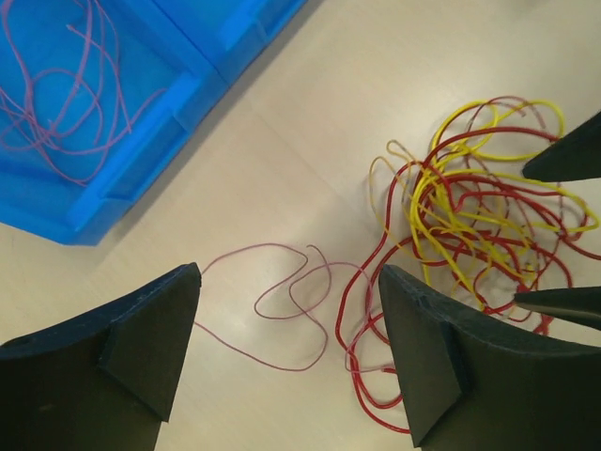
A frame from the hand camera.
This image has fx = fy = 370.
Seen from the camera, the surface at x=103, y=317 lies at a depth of 3.6 inches.
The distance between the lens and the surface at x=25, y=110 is 11.8 inches.
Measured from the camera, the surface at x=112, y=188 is 9.4 inches away.
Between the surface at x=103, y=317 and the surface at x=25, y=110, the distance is 11.9 inches.
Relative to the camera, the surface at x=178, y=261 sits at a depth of 11.2 inches.
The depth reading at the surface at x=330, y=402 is 10.5 inches.
